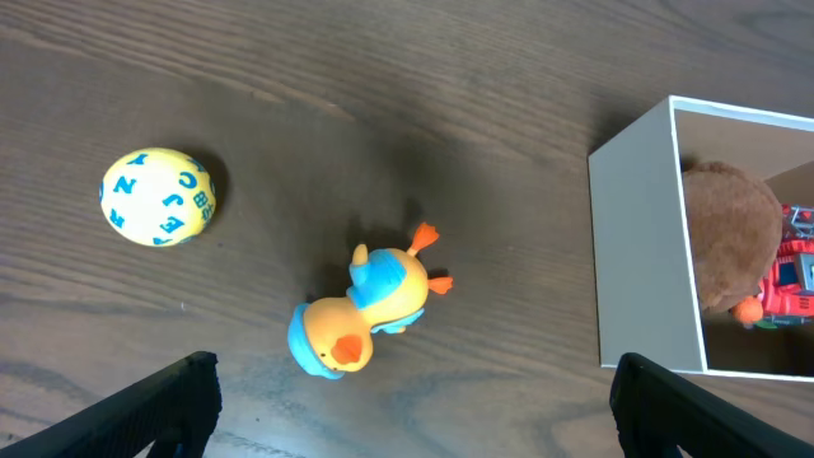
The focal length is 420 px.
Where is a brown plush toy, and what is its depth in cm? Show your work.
Pixel: (730, 201)
Opposite edges: (727, 164), (745, 296)
Apparent size = sqrt((745 - 727)^2 + (296 - 164)^2) = 133 px
Actual size: about 9.7 cm
Distance from the camera = focal length * actual size / apparent size = 420 * 9.7 / 133 = 30.6 cm
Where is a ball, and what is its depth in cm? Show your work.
Pixel: (157, 188)
Opposite edges: (157, 148), (157, 246)
Apparent size = 246 - 148 = 98 px
Actual size: about 6.2 cm
Distance from the camera = focal length * actual size / apparent size = 420 * 6.2 / 98 = 26.6 cm
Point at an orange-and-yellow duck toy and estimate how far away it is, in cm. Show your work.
Pixel: (335, 323)
Opposite edges: (300, 365), (437, 234)
Apparent size = sqrt((437 - 300)^2 + (365 - 234)^2) = 190 px
Actual size: about 12.4 cm
Distance from the camera = focal length * actual size / apparent size = 420 * 12.4 / 190 = 27.4 cm
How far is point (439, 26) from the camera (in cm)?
39.2
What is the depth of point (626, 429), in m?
0.089
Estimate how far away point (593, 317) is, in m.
0.342
